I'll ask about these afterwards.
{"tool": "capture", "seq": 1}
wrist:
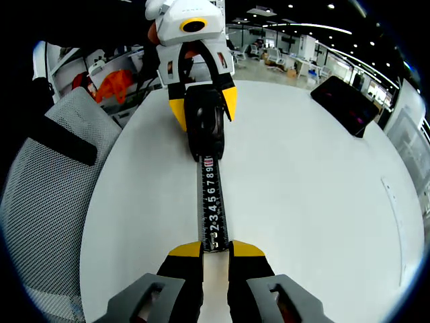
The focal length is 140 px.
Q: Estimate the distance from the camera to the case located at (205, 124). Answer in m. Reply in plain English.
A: Close to 0.165 meters.
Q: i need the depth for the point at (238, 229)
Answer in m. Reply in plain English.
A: It's 0.135 meters away.
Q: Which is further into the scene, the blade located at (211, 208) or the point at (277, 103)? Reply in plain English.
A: The point at (277, 103), I'd say.
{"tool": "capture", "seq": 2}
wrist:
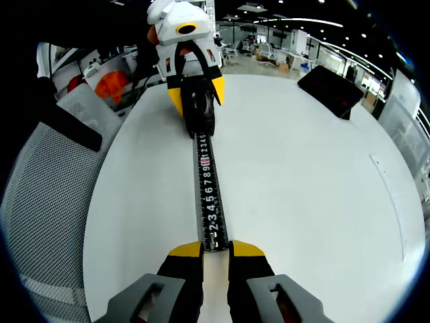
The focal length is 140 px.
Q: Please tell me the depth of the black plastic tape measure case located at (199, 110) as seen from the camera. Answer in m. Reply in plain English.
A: Around 0.192 meters.
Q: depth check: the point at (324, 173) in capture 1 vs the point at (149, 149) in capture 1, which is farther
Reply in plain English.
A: The point at (149, 149) in capture 1, by depth.
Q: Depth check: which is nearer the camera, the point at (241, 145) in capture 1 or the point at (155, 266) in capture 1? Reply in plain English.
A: Pretty sure it's the point at (155, 266) in capture 1.
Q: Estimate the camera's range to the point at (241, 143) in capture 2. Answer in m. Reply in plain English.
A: That's 0.208 meters.
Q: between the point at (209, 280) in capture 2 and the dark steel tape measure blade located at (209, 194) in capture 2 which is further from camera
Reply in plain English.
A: The dark steel tape measure blade located at (209, 194) in capture 2, by depth.
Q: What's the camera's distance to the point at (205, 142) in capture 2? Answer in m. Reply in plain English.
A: Its depth is about 0.197 meters.
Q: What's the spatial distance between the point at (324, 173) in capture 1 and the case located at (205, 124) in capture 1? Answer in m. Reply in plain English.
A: roughly 0.188 meters
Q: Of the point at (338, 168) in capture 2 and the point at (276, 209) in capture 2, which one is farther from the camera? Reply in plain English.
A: The point at (338, 168) in capture 2 is the more distant one.
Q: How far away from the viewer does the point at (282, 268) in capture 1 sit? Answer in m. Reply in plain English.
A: That's 0.103 meters.
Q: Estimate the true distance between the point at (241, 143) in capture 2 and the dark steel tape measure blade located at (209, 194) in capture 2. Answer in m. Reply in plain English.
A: roughly 0.100 meters
